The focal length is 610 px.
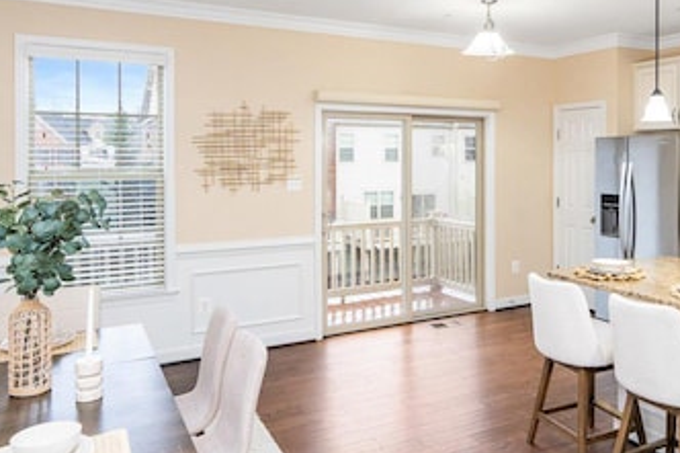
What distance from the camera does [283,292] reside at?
5.29 m

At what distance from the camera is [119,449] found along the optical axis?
1930 mm

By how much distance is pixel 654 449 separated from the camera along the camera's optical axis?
9.28 feet

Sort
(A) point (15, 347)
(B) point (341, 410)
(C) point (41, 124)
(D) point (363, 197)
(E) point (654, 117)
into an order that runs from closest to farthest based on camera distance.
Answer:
(A) point (15, 347), (E) point (654, 117), (B) point (341, 410), (C) point (41, 124), (D) point (363, 197)

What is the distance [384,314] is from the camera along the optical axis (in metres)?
5.74

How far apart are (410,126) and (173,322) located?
255 centimetres

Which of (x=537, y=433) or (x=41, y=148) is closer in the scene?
(x=537, y=433)

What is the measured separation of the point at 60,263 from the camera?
2.39 meters

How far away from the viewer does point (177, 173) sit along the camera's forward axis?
16.1 ft

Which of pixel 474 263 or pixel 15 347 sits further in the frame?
pixel 474 263

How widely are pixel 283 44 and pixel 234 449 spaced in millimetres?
3582

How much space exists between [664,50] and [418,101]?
94.1 inches

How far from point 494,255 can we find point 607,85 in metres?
1.97

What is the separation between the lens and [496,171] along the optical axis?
5.84 m

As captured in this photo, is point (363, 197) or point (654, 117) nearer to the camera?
point (654, 117)

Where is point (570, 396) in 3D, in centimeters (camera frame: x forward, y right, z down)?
(382, 149, 109)

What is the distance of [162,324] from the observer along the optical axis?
4.98m

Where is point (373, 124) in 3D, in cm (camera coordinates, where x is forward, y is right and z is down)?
(550, 33, -93)

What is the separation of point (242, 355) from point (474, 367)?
8.19ft

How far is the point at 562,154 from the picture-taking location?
5.92 metres

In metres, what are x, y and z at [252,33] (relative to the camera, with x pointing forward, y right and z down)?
(5.00, -0.66, -1.55)

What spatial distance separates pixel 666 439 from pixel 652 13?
10.8ft

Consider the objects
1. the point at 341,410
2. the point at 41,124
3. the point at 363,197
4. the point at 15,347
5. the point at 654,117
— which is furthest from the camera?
the point at 363,197
